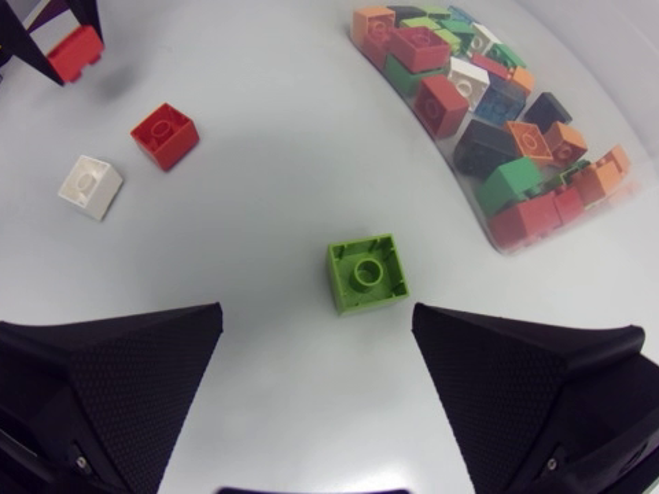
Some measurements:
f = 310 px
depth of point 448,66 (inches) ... 5.6
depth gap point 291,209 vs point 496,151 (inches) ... 1.3
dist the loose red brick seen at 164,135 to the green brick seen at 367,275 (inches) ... 5.7
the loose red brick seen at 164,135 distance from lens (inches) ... 6.3
